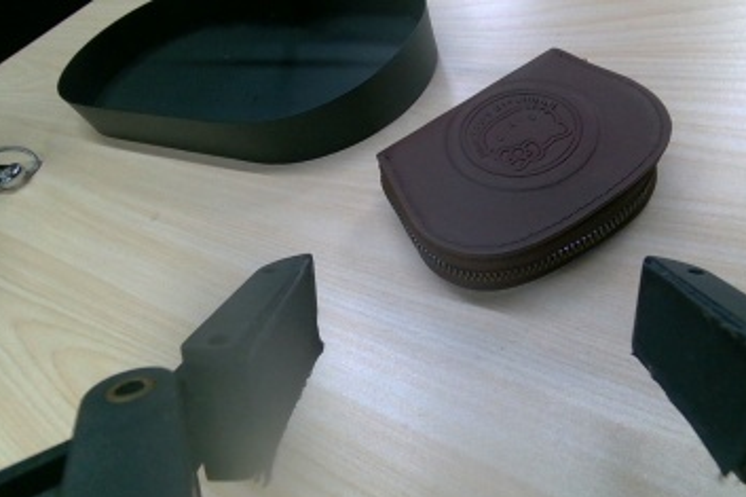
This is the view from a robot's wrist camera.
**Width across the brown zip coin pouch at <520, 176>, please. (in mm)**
About 108 millimetres.

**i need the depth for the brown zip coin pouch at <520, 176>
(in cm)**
Close to 17.1 centimetres.

